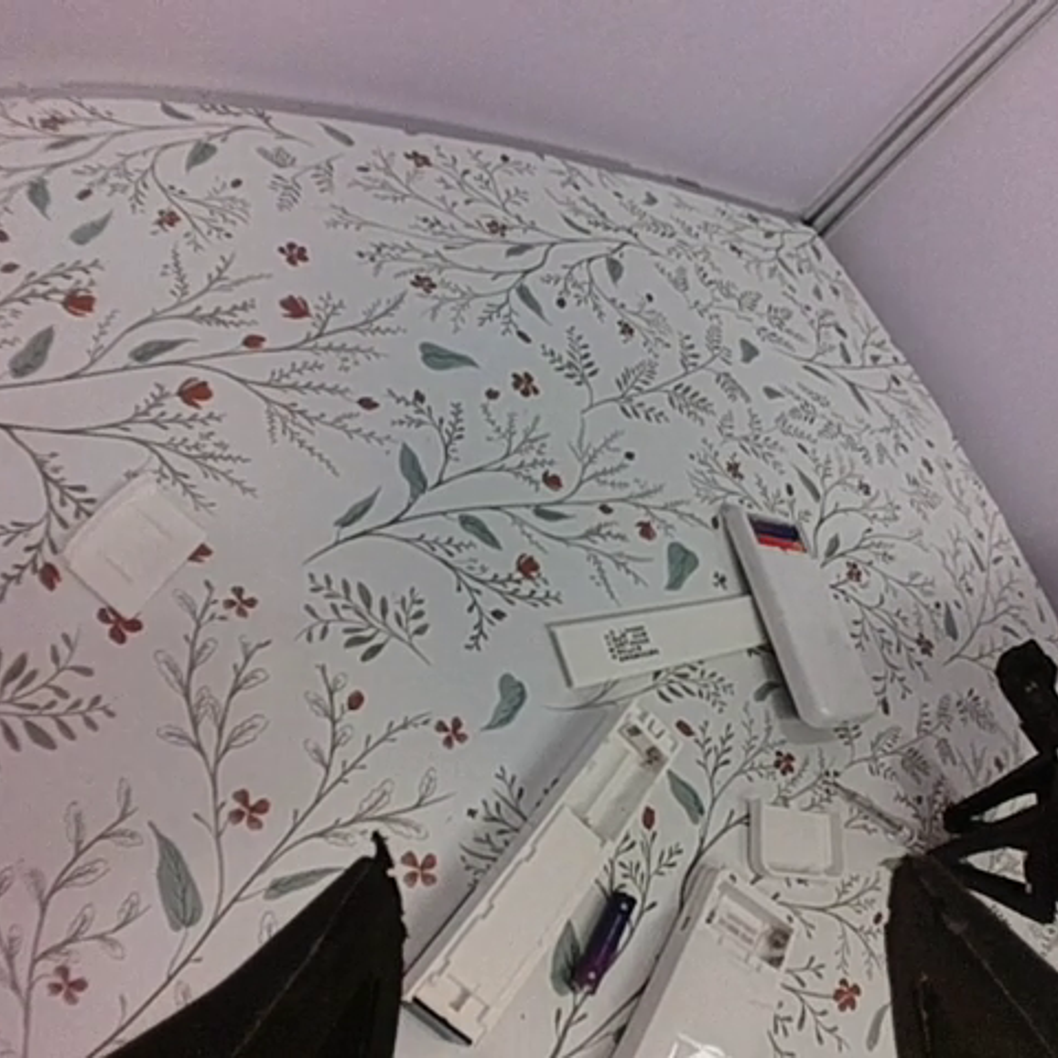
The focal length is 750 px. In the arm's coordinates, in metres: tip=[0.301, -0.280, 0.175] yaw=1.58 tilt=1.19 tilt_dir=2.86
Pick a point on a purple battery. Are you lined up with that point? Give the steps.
Purple battery: pixel (602, 946)
Where the gripper would land if lowered straight down: (346, 942)
Gap right in the picture ~ 0.094 m
Gap up in the picture ~ 0.009 m
Picture right, in the arm's axes = (cos(yaw), sin(yaw)) = (cos(1.58), sin(1.58)) = (-0.009, 1.000)
Picture up, in the arm's axes = (-sin(yaw), cos(yaw)) = (-1.000, -0.009)
Move = gap right * picture right + gap up * picture up = 0.094 * (-0.009, 1.000) + 0.009 * (-1.000, -0.009) = (-0.010, 0.094) m
New position = tip + move = (0.301, -0.280) + (-0.010, 0.094) = (0.291, -0.186) m
Length of the move = sqrt((-0.010)**2 + 0.094**2) = 0.095 m
Lined up (within 0.02 m)? 0.095 >= 0.02, so no
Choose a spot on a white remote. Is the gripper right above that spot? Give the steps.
White remote: pixel (829, 684)
Where the gripper would land if lowered straight down: (346, 942)
Gap right in the picture ~ 0.208 m
Gap up in the picture ~ 0.139 m
Picture right, in the arm's axes = (cos(yaw), sin(yaw)) = (cos(1.58), sin(1.58)) = (-0.009, 1.000)
Picture up, in the arm's axes = (-sin(yaw), cos(yaw)) = (-1.000, -0.009)
Move = gap right * picture right + gap up * picture up = 0.208 * (-0.009, 1.000) + 0.139 * (-1.000, -0.009) = (-0.141, 0.207) m
New position = tip + move = (0.301, -0.280) + (-0.141, 0.207) = (0.160, -0.073) m
Length of the move = sqrt((-0.141)**2 + 0.207**2) = 0.250 m
Lined up (within 0.02 m)? 0.250 >= 0.02, so no
